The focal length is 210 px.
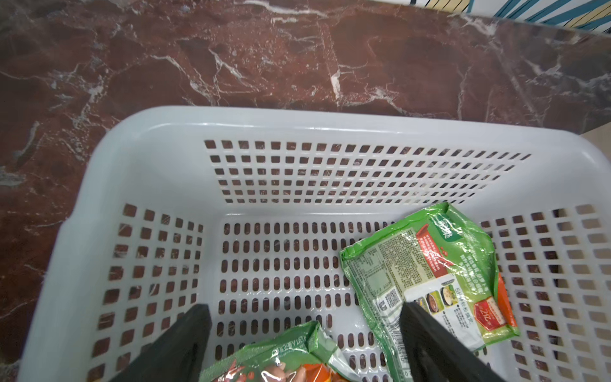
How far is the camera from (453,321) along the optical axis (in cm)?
20.5

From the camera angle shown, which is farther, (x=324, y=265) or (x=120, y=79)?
(x=120, y=79)

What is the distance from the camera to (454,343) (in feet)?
0.226

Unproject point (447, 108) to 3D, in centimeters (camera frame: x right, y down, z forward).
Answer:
(19.5, -10.7, 29.6)

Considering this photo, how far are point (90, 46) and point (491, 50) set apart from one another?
1.825 feet

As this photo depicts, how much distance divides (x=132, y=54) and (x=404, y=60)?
350 mm

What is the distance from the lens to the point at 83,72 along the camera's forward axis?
234mm

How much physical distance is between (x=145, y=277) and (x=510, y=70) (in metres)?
0.518

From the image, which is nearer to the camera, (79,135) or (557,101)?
(79,135)

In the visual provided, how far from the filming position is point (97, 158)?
0.110 meters

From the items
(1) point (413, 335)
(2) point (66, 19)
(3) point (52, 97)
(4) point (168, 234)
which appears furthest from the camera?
(2) point (66, 19)

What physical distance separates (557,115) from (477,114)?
0.459 ft

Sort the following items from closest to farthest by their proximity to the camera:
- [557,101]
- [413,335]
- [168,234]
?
[413,335] → [168,234] → [557,101]

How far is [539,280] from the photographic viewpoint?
0.192 metres

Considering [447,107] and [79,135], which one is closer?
[79,135]

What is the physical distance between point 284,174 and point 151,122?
0.089 meters

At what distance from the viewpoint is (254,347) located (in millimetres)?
161

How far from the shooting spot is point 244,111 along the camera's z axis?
0.129m

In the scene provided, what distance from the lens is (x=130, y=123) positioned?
0.385 feet

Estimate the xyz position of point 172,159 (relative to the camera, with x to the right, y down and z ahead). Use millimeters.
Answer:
(-86, -19, 138)

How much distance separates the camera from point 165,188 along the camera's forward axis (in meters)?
0.148

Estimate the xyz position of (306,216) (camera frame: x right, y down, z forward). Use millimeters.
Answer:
(1, 25, 219)

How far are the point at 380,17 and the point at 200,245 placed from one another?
1.261ft
